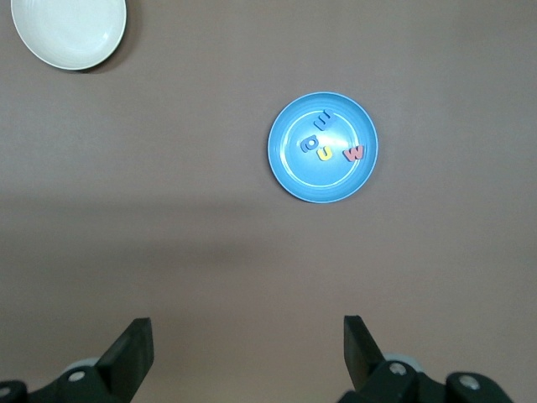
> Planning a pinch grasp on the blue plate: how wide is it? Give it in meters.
0.197
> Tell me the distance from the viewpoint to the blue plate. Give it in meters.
0.596
